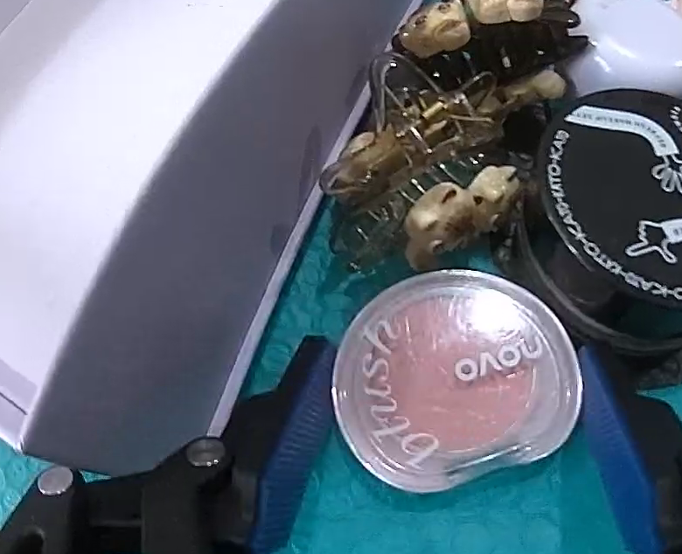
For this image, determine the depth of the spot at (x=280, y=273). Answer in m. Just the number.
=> 0.141
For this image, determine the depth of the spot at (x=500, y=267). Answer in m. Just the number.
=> 0.142
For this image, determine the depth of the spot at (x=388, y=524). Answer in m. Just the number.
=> 0.119
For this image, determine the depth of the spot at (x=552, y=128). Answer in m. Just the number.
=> 0.122
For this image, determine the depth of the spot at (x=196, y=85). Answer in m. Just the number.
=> 0.181
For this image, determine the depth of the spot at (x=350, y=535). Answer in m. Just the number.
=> 0.120
